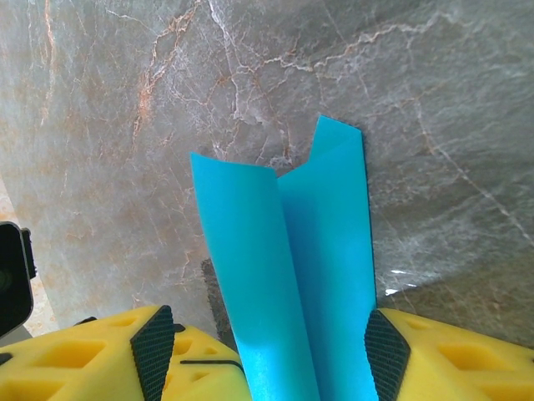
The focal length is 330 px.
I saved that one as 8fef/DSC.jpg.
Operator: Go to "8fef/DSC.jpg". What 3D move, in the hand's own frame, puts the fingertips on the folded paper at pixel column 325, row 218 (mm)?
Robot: Head 15 millimeters right, 29 millimeters up and 9 millimeters forward.
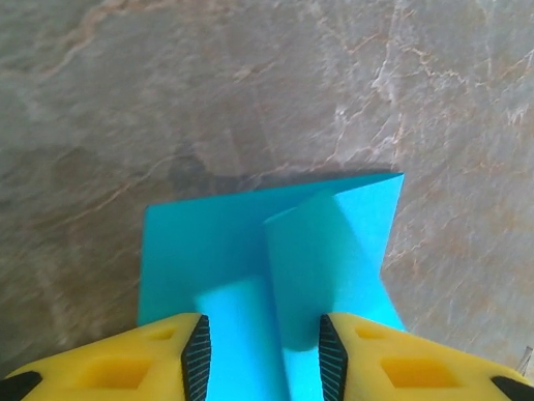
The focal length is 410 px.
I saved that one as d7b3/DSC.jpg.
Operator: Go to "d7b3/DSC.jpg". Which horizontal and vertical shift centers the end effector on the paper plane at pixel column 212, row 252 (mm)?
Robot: Slide 11 millimeters left and 19 millimeters up.
